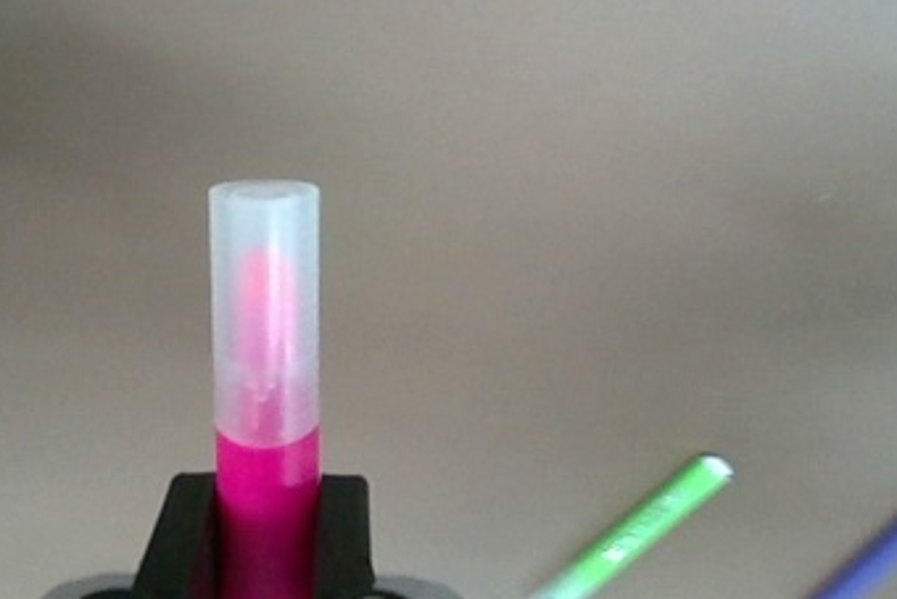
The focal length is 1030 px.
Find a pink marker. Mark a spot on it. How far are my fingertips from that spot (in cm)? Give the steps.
Where the fingertips would meet: at (266, 535), depth ≈ 16.4 cm
Pink marker: at (259, 217), depth ≈ 13.9 cm
Ahead = object depth - fingertip depth = 13.9 - 16.4 = -2.5 cm
Right of the fingertips ≈ 0.1 cm
Down from the fingertips ≈ -5.3 cm
Distance = √(ahead² + right² + down²) = √((-2.5)² + 0.1² + (-5.3)²) = 5.9 cm
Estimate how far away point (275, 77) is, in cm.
37.7
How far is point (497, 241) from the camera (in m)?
0.440
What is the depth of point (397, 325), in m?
0.446
